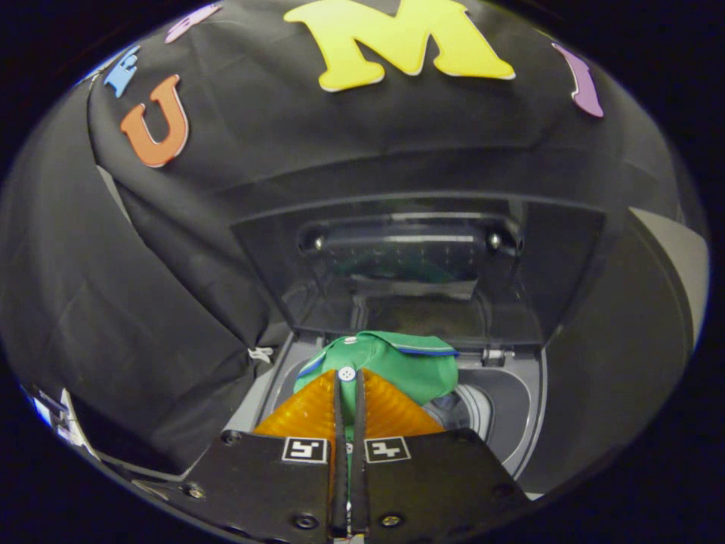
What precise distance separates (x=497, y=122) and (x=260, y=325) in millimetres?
1115

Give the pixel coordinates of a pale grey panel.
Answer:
[681, 257]

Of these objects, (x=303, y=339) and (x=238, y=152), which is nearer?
(x=303, y=339)

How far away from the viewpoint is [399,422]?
0.084 metres

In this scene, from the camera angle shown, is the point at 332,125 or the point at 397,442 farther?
the point at 332,125

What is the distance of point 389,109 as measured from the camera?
13.36 inches

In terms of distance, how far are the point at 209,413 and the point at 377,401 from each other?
1.314 meters

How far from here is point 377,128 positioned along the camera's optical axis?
1.231ft

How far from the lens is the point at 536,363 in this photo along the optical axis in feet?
0.714

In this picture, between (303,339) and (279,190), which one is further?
(279,190)

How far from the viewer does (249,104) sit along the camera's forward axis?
0.331 m

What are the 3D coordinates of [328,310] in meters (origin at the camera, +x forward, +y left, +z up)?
(0.287, 0.040, -0.052)

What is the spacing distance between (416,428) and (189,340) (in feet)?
3.246

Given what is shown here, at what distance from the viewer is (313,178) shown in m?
0.475

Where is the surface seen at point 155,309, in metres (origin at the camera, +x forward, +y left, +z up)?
(0.617, 0.731, -0.152)

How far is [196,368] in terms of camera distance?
78.3 cm

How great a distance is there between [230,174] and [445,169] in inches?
18.92

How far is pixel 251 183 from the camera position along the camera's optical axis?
1.604 feet
